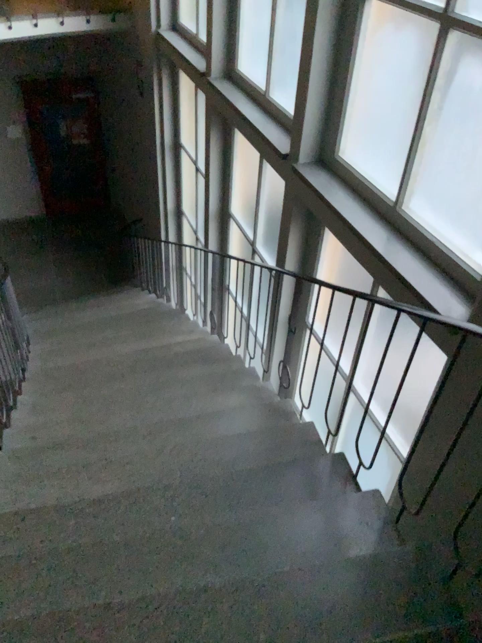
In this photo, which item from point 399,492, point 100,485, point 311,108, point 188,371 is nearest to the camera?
point 399,492

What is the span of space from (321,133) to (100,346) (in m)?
2.68

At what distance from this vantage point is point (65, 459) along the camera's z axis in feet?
8.67

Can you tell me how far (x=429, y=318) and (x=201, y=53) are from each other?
3.43 meters

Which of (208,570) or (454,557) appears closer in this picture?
(208,570)

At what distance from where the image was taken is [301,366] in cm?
304

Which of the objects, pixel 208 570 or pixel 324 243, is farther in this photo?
pixel 324 243

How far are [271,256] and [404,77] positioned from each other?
1552 millimetres

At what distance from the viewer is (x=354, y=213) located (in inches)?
107

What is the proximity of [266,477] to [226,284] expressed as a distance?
2.58 m

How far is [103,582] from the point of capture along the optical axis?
5.67 ft

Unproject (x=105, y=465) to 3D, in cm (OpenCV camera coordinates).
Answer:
(-64, 71, 255)

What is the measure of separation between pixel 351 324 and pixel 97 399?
168 centimetres

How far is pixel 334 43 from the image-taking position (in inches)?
110

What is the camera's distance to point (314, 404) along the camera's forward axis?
2.87 metres

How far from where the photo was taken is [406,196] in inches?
98.4

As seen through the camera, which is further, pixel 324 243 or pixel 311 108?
pixel 324 243

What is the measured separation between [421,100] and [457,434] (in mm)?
1399

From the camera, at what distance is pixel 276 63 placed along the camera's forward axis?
352 centimetres

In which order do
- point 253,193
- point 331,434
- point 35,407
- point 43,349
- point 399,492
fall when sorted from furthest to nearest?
point 43,349 → point 253,193 → point 35,407 → point 331,434 → point 399,492

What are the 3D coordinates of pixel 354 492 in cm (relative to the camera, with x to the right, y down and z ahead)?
(47, 72, 219)

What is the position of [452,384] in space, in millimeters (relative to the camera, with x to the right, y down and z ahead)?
(852, 280, 2160)

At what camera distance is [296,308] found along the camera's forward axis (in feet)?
11.8
